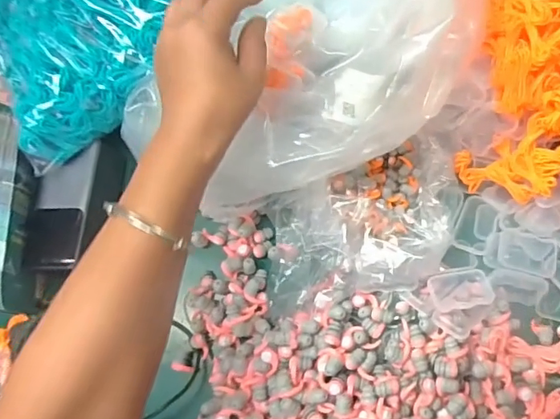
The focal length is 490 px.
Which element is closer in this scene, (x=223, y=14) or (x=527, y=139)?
(x=223, y=14)

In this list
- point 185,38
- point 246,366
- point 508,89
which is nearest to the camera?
point 185,38

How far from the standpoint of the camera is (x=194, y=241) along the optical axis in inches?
19.92

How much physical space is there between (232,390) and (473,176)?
286 millimetres

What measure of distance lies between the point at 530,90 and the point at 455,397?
10.77 inches

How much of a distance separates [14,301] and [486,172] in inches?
16.94

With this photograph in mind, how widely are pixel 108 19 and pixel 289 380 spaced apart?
0.362m

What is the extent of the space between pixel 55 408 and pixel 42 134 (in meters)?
0.276

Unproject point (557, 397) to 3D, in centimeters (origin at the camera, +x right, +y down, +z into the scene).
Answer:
(23.8, 16.3, 38.4)

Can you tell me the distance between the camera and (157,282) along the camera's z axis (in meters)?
0.332

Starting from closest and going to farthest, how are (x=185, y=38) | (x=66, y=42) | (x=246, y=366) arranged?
(x=185, y=38) → (x=246, y=366) → (x=66, y=42)

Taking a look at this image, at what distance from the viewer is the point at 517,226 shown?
41.5 centimetres

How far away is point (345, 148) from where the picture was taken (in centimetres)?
37.6

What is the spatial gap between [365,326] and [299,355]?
2.44 inches

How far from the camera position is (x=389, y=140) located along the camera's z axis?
0.380 metres

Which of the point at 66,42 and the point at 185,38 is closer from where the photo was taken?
the point at 185,38

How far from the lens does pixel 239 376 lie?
445 mm

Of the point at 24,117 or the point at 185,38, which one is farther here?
the point at 24,117

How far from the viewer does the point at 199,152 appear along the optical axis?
1.093ft

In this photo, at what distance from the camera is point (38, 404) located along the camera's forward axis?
0.966ft

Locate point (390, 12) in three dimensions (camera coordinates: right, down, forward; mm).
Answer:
(100, -175, 419)

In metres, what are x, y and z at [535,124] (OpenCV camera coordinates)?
(0.233, -0.078, 0.406)

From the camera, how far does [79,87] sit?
48.8 cm
